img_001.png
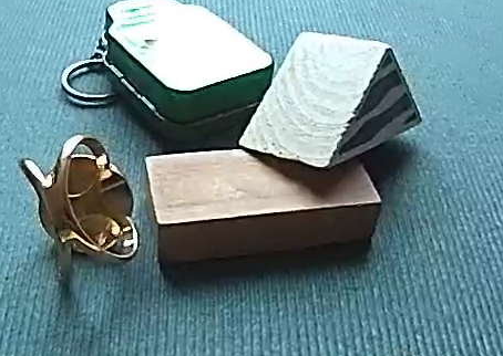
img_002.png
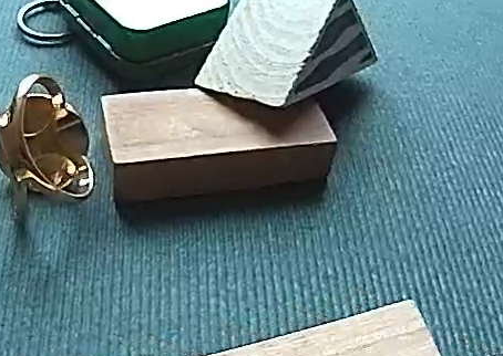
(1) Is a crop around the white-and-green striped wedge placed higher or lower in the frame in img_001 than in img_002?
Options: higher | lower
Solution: lower
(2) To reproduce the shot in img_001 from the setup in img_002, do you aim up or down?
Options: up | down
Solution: up
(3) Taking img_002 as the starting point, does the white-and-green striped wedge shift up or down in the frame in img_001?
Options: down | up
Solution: down
